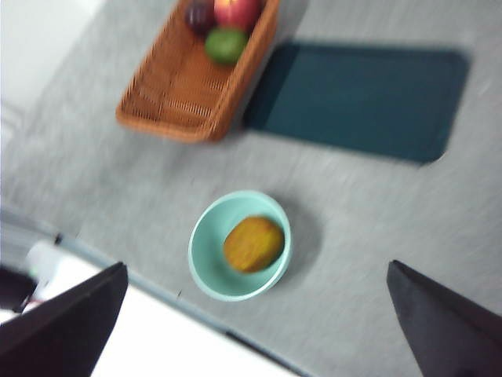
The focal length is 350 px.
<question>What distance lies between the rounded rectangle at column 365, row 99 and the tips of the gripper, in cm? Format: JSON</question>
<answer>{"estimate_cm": 38.1}</answer>
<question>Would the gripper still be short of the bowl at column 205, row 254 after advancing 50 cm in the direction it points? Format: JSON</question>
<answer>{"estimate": false}</answer>
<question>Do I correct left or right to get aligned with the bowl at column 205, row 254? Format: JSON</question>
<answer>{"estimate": "left"}</answer>
